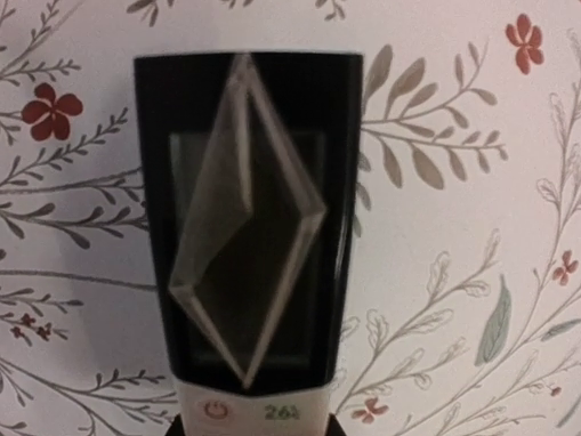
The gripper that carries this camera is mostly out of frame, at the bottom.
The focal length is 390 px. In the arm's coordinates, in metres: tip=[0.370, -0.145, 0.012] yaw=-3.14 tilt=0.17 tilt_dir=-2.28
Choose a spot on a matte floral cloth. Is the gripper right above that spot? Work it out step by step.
Matte floral cloth: pixel (477, 386)
Spot straight below the gripper: (254, 429)
Offset right in the picture ≈ 0.084 m
Offset up in the picture ≈ -0.013 m, ignoring height (the point only appears above the landing spot because of the viewpoint)
Picture right, in the arm's axes = (cos(yaw), sin(yaw)) = (cos(-3.14), sin(-3.14)) = (-1.000, -0.002)
Picture up, in the arm's axes = (-sin(yaw), cos(yaw)) = (0.002, -1.000)
Move = offset right × picture right + offset up × picture up = 0.084 × (-1.000, -0.002) + (-0.013) × (0.002, -1.000) = (-0.084, 0.013) m
Target = tip + move = (0.370, -0.145) + (-0.084, 0.013) = (0.286, -0.132) m
Distance to move = √((-0.084)² + 0.013²) = 0.085 m
Lined up (within 0.02 m)? 0.085 ≥ 0.02, so no
